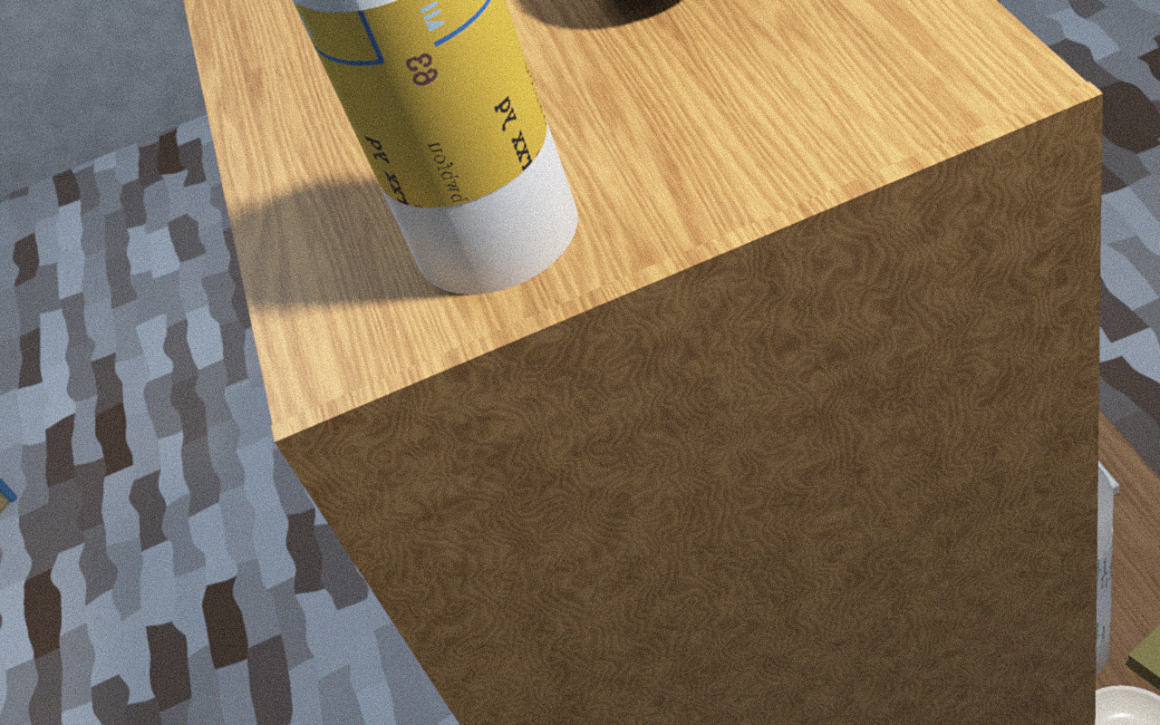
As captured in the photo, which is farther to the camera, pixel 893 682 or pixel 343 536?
pixel 893 682

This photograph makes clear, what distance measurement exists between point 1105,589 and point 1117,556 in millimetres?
144

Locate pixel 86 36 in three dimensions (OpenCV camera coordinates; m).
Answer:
(-1.200, -0.792, 3.414)

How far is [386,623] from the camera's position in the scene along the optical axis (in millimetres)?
2392

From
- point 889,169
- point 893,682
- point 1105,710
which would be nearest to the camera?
point 889,169

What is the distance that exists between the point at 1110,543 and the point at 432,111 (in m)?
0.669

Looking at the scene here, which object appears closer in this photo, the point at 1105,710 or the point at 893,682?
the point at 893,682

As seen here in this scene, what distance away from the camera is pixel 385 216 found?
521 mm

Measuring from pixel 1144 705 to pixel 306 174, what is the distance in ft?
2.428

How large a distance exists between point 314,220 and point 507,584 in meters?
0.157

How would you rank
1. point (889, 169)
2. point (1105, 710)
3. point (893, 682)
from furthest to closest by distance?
point (1105, 710)
point (893, 682)
point (889, 169)

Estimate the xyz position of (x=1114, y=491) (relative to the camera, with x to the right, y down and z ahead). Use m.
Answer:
(0.425, 0.103, 1.117)

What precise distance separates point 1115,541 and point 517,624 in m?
0.697

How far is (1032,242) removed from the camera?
50.2cm

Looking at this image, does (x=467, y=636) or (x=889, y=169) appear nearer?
(x=889, y=169)

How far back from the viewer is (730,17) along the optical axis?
1.803ft

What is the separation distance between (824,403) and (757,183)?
94 millimetres

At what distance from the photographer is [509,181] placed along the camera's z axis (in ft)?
1.475

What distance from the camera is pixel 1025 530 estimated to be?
2.045 feet

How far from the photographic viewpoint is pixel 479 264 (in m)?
0.468

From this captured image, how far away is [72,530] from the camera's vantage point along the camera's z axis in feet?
8.983

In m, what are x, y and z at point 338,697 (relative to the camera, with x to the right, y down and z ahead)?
(-0.398, 0.552, 2.315)

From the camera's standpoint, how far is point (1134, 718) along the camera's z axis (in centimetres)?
99.2
